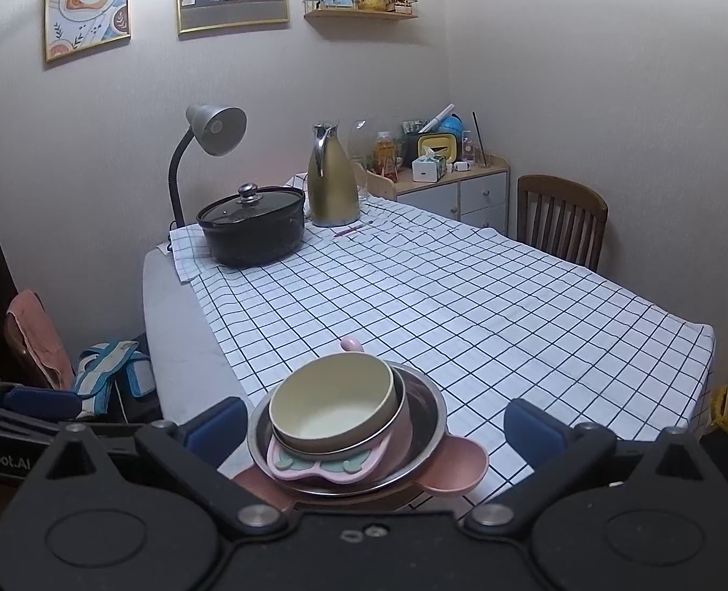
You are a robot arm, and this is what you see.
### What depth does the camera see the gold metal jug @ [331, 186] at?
Roughly 102.1cm.

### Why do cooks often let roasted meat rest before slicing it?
Resting helps the meat keep more of its juices when it is cut.

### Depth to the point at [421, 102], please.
Roughly 152.5cm.

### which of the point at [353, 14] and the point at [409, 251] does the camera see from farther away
The point at [353, 14].

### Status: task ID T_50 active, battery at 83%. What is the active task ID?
The active task ID is T_50.

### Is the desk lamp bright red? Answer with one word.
No

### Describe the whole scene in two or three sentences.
A table covered with a white and black checked cloth stands in a room with pale walls, with a stack of bowls at the near end and a dark lidded pot and a gold metal jug at the far end. A grey desk lamp stands behind the pot, and a low cabinet with various items on top and a wooden chair are in the background. Dark gripper parts with blue pads are visible along the bottom.

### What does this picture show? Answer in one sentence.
It shows a gripper's view of a table with a checked cloth, holding nested bowls, a dark pot and a gold jug.

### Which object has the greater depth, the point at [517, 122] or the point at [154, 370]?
The point at [517, 122].

